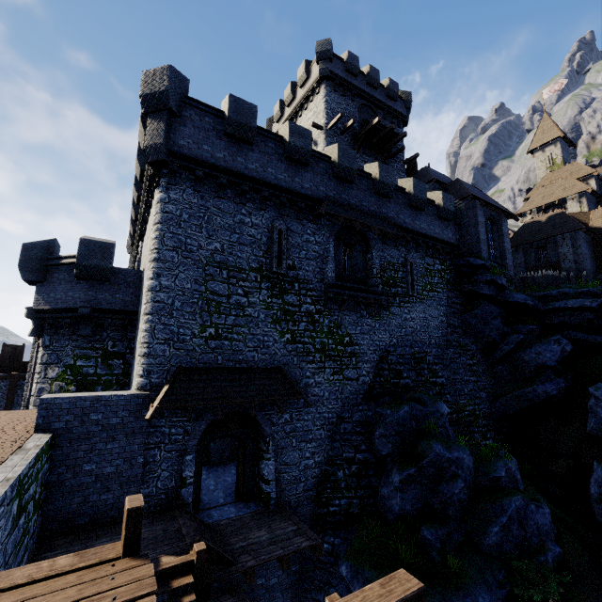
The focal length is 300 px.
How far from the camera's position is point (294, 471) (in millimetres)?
13062

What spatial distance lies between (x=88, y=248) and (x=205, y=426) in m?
9.65

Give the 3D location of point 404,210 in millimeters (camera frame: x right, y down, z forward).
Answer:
(6615, -5777, 19156)

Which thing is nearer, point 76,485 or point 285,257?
point 76,485

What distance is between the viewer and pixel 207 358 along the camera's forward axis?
11906mm

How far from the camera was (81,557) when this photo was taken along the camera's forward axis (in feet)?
10.5

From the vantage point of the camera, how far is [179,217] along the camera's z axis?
12180mm

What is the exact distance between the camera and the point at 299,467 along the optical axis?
520 inches

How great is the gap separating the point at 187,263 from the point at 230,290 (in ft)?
6.62

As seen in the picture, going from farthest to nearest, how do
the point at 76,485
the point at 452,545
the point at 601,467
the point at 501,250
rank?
the point at 501,250, the point at 601,467, the point at 452,545, the point at 76,485

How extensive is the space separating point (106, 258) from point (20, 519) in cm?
1062

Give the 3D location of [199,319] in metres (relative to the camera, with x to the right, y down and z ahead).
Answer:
(-4.03, 0.73, 11.98)

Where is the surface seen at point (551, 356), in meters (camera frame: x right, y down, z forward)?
(16.11, 3.54, 19.34)

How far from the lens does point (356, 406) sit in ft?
49.4

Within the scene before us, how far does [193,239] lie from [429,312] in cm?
1496

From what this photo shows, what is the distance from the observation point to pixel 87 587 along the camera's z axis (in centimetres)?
280

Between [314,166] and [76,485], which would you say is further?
[314,166]

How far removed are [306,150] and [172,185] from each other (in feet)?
22.2

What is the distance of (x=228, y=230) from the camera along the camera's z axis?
1318 centimetres

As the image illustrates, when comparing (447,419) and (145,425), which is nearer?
(145,425)

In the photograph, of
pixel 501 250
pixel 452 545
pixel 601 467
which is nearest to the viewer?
pixel 452 545

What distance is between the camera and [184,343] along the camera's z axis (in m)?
11.6

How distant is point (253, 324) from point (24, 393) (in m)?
12.9
